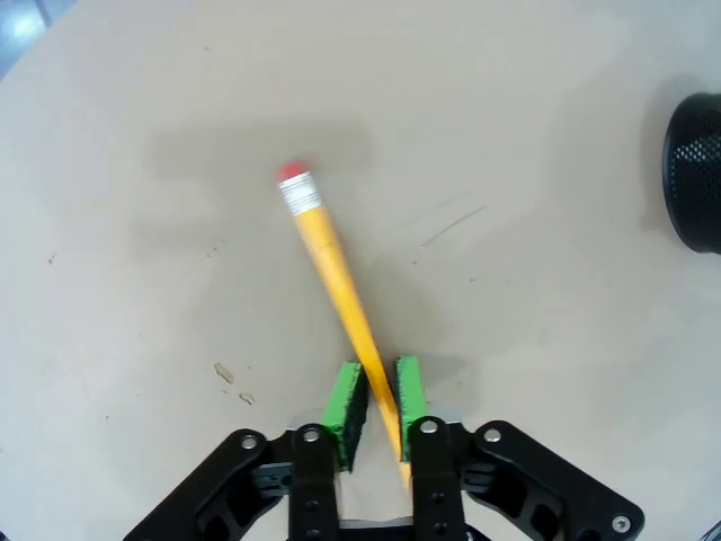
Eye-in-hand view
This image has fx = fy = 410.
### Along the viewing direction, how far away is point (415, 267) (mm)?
148 mm

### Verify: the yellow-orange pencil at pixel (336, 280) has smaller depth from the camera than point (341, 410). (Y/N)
N

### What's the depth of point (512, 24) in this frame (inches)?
4.9 in

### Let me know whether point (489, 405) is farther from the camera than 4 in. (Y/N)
Y

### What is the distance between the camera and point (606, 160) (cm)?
14.1 cm

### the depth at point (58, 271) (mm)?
140 mm

